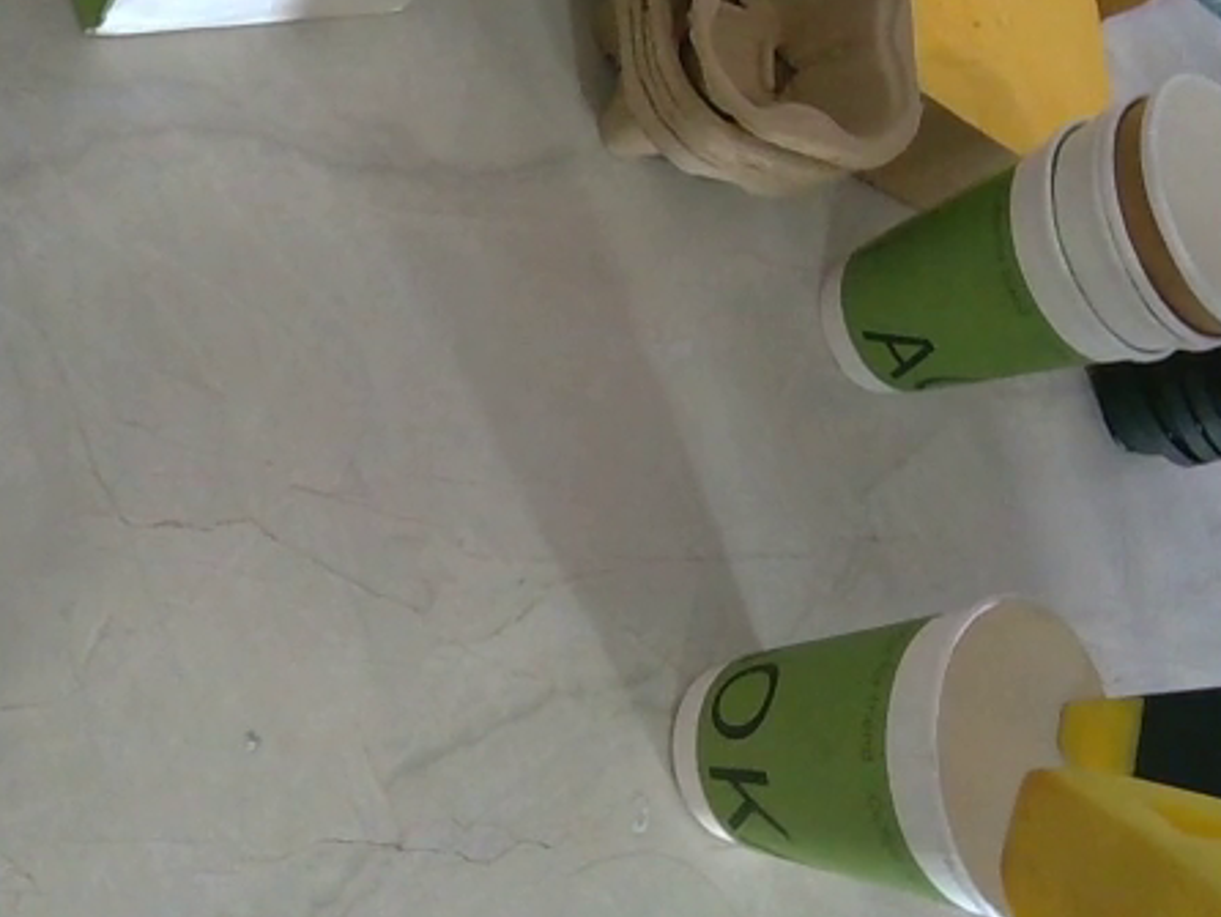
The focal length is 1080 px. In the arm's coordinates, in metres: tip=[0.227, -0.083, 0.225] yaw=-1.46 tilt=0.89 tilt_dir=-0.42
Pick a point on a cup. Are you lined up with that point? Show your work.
Cup: pixel (869, 756)
Going straight down, the gripper lands at: (27, 767)
Error right in the picture ≈ 0.190 m
Error up in the picture ≈ 0.002 m
Picture right, in the arm's axes = (cos(yaw), sin(yaw)) = (cos(-1.46), sin(-1.46)) = (0.111, -0.994)
Picture up, in the arm's axes = (-sin(yaw), cos(yaw)) = (0.994, 0.111)
Move = error right · picture right + error up · picture up = 0.190 · (0.111, -0.994) + 0.002 · (0.994, 0.111) = (0.023, -0.189) m
Target = tip + move = (0.227, -0.083) + (0.023, -0.189) = (0.250, -0.272) m
Distance to move = √(0.023² + (-0.189)²) = 0.190 m
Lined up (within 0.02 m)? 0.190 ≥ 0.02, so no
